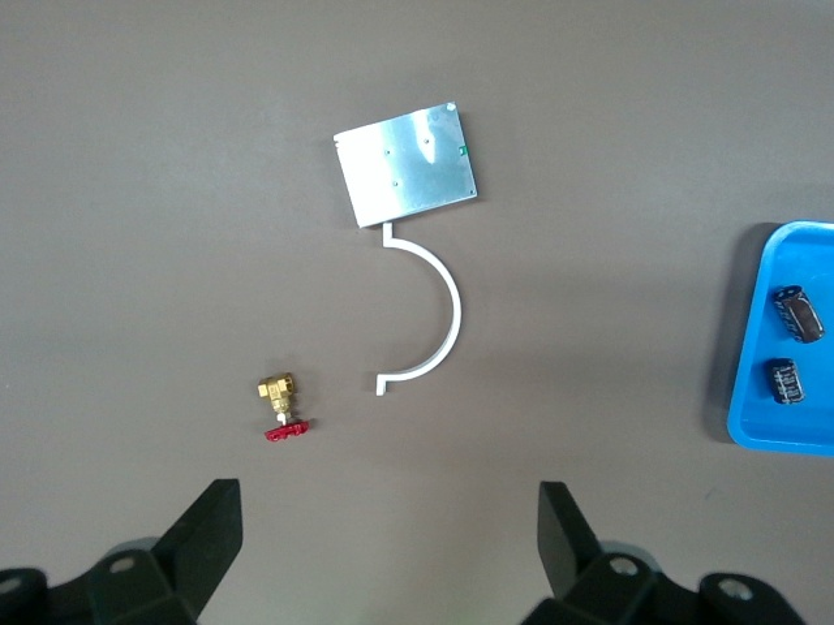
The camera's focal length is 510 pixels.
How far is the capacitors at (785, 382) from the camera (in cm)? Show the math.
Physical size ≈ 5.2 cm
Edge pixels: (778, 360), (792, 403)
Size in the image = √((792 − 778)² + (403 − 360)²) = 45 px
Depth = focal length × physical size ÷ size in the image = 510 × 5.2 ÷ 45 = 58.9 cm
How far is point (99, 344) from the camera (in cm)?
60.9
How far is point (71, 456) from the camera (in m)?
0.637
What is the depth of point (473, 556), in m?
0.651
